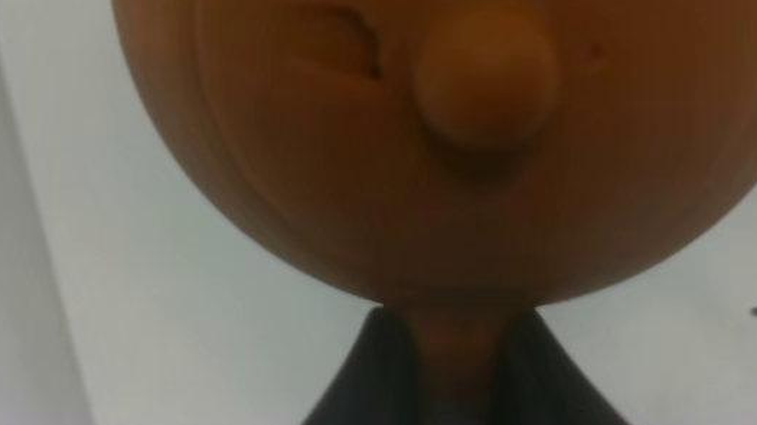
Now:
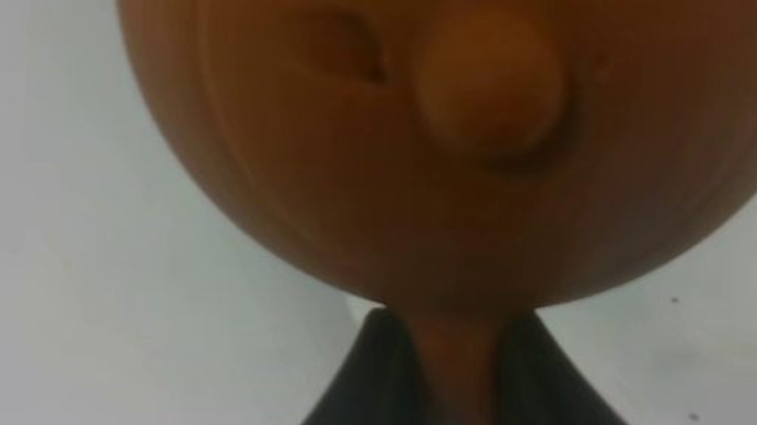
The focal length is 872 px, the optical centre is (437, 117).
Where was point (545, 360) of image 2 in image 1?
on the gripper
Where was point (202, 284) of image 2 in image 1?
out of view
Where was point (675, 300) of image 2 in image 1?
hidden
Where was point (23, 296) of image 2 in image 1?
out of view
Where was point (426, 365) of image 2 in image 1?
moved
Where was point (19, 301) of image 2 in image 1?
out of view
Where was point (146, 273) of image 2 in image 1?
out of view
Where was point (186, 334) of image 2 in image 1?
out of view
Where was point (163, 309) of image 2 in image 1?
out of view
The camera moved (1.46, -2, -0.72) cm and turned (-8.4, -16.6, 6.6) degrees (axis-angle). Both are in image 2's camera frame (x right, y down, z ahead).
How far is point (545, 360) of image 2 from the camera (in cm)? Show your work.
In image 1: it moves with the camera, so can't triangulate
Depth ≈ 10.1 cm
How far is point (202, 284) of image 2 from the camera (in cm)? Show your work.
In image 1: out of view, so can't triangulate
Depth ≈ 35.3 cm
